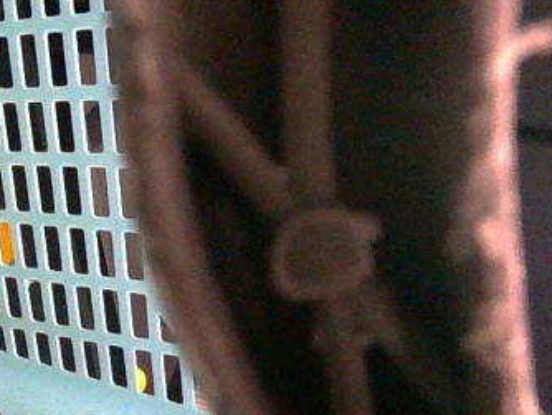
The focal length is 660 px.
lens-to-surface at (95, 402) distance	28.8 centimeters
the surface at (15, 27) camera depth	26.9 centimeters
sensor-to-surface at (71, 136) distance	27.8 centimeters
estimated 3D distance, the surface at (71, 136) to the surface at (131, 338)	9.0 centimeters
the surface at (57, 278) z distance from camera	29.1 centimeters
